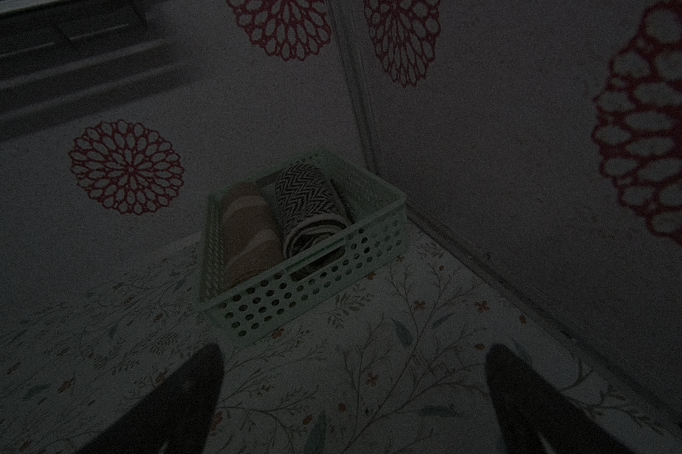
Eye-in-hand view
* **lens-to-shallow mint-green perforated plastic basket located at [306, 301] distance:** 0.322 m
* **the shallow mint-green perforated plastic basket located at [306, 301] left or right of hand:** left
